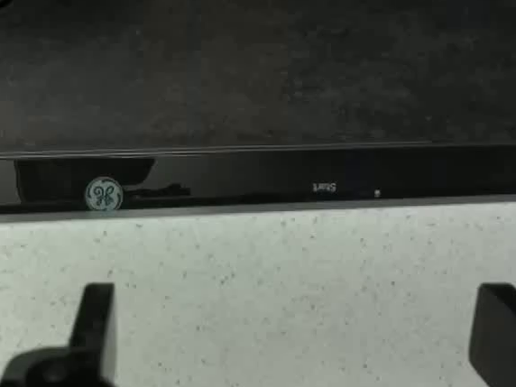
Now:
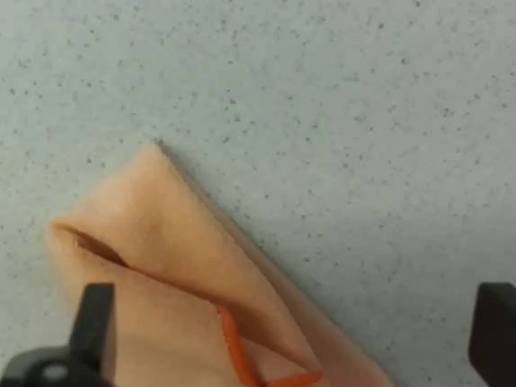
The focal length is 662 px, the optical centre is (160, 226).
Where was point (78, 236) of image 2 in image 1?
out of view
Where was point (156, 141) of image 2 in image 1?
out of view
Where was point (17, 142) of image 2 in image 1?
out of view
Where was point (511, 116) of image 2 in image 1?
out of view
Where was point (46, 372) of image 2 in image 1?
on the gripper
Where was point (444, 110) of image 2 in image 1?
out of view
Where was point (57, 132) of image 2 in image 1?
out of view
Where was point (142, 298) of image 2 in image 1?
out of view
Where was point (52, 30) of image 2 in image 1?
out of view
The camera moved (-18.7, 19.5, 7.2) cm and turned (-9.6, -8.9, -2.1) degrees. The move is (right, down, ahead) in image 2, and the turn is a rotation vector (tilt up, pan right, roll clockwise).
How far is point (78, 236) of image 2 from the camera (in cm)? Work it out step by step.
Same point in image 1: out of view, so can't triangulate
Estimated depth ≈ 29.5 cm
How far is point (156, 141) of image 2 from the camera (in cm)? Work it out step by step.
Same point in image 1: out of view, so can't triangulate
Estimated depth ≈ 30.2 cm
